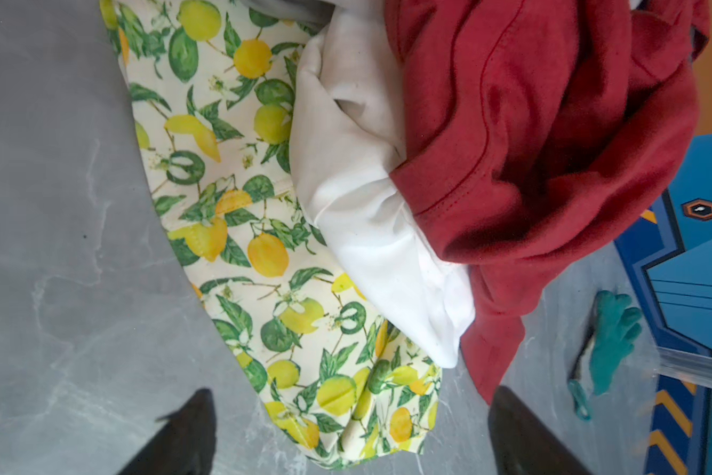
After a 44 millimeters push forward along its pointing axis, is the end effector still shy of the white cloth near [348, 144]? Reply YES or NO.
Answer: YES
Quick one: lateral offset from the jaws to the white cloth near [348, 144]? In millimetres, please. Tell me briefly.
Answer: Looks like 2 millimeters to the left.
which way in the cam pic up or down so the jaws face the white cloth near [348, 144]
Tell me briefly.
Answer: Up from the camera's view.
